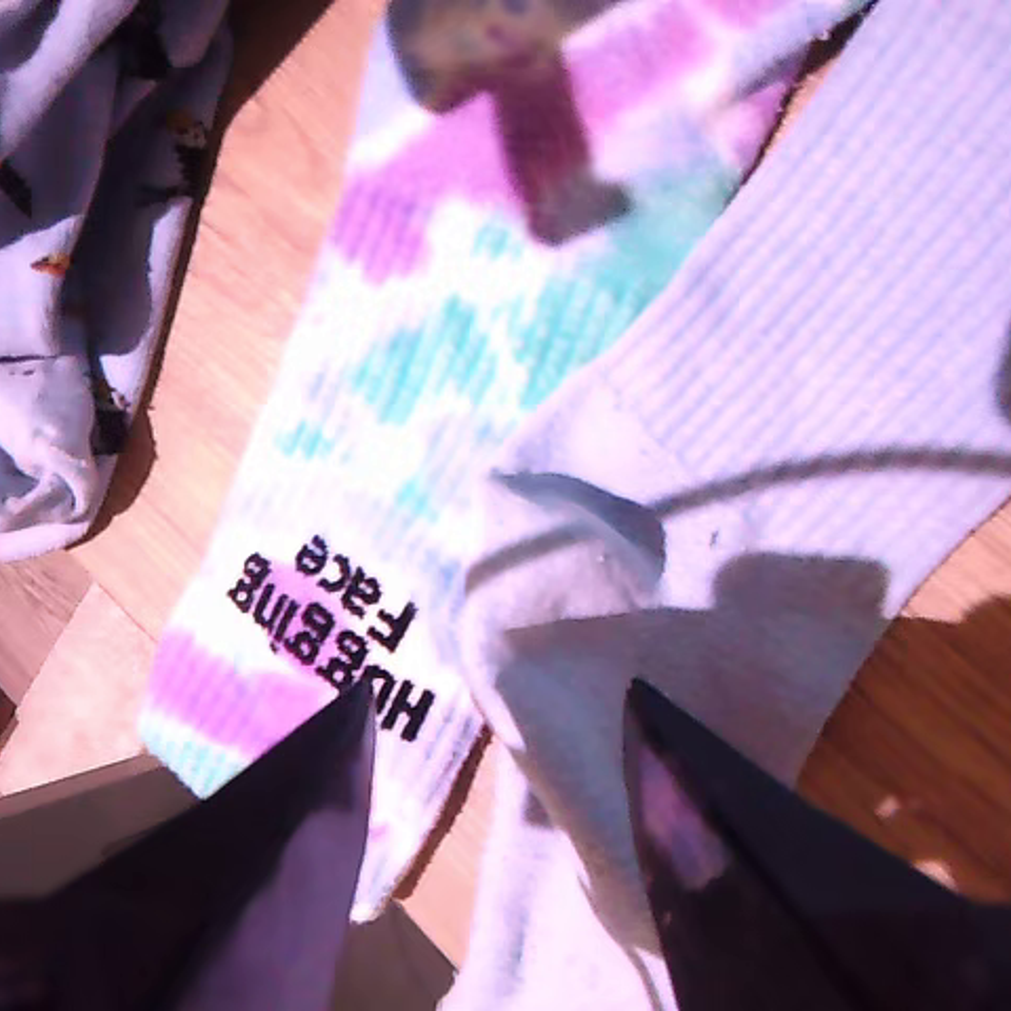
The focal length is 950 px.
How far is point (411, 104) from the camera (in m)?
0.182
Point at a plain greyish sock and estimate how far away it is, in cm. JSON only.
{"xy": [906, 310], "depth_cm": 16.5}
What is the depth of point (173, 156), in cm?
21.1
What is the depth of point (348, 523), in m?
0.206
